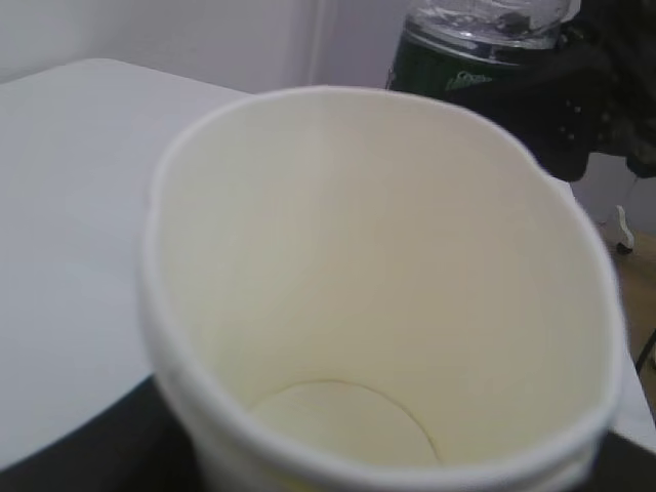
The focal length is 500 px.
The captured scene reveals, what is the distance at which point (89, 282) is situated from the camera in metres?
0.281

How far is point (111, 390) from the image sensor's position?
0.738ft

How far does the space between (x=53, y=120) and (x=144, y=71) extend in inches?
7.00

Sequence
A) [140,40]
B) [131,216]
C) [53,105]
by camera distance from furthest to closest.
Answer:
[140,40]
[53,105]
[131,216]

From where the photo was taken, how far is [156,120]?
1.592 ft

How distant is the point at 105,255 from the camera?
0.303m

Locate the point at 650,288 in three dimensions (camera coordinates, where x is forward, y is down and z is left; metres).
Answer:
(1.627, 0.190, -1.030)

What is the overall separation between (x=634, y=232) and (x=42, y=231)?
2.036 meters

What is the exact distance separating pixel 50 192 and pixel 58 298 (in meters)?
0.114

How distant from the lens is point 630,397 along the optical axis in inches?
10.72

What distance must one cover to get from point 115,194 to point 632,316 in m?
1.561

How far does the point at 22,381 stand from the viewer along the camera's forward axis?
0.732 feet

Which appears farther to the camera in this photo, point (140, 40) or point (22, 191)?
point (140, 40)

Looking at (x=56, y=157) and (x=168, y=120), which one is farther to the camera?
(x=168, y=120)

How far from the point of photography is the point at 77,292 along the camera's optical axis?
0.896ft

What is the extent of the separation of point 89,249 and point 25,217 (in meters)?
0.054

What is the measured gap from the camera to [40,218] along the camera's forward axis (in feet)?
1.058

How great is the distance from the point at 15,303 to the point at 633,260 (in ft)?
6.304

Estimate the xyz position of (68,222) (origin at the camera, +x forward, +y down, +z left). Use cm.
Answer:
(32.4, -0.4, 16.6)

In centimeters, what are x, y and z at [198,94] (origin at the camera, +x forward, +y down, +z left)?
(56.4, -15.0, 14.4)

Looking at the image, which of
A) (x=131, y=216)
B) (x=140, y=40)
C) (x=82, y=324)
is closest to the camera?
(x=82, y=324)

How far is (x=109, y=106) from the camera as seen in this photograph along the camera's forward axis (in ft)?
1.612

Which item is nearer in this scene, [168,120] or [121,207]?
[121,207]
